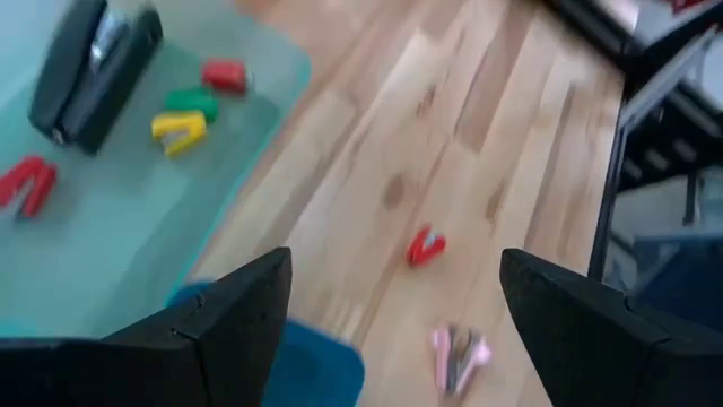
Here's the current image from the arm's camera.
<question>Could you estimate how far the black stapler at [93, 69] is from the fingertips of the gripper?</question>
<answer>approx. 28.3 cm</answer>
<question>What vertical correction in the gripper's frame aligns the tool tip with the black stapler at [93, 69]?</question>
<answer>6.0 cm up</answer>
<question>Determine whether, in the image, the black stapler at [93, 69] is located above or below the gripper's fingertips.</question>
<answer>above</answer>
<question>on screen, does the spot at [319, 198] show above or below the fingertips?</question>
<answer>above</answer>
